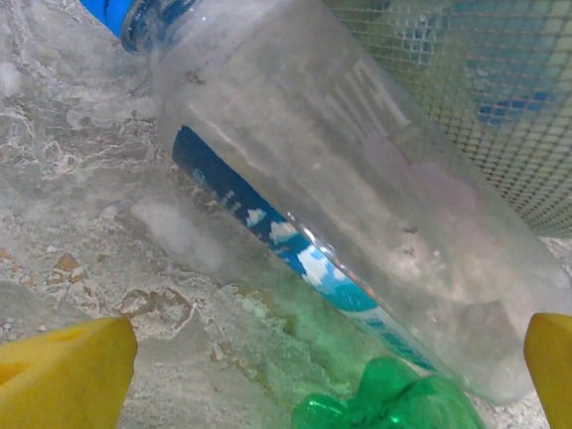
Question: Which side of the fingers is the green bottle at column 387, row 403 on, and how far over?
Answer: right by 1.7 centimeters

